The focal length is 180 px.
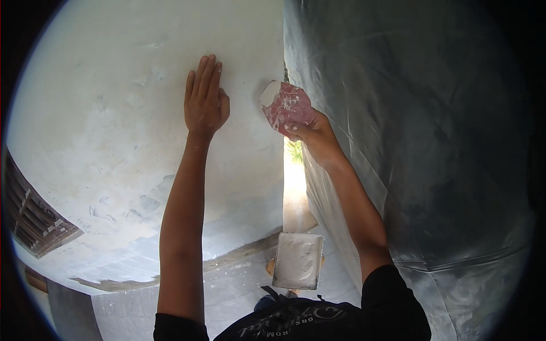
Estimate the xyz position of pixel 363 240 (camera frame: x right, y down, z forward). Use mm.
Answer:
(195, 142, 319)

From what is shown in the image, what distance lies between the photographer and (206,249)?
89.6 cm

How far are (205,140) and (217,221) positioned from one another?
0.47 meters

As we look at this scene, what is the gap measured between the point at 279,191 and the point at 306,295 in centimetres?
104.0

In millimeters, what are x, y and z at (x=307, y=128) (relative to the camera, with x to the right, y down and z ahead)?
(58, -78, 282)

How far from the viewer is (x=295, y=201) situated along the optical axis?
1.76 m

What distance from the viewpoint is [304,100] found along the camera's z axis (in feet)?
0.90

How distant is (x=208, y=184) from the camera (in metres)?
0.50

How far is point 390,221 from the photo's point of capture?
0.31 meters

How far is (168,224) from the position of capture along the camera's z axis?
25.0 centimetres

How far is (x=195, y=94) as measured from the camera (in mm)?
275

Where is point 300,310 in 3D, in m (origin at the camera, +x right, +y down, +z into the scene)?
(0.064, 0.313, 0.308)

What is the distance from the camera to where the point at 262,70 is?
31.5 centimetres

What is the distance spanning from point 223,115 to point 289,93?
133 millimetres

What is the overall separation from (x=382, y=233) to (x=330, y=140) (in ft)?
0.75

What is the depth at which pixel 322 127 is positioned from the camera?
279 mm

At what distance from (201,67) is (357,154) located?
1.192 feet

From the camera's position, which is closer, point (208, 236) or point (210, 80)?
point (210, 80)

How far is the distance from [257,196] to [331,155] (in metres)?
0.43
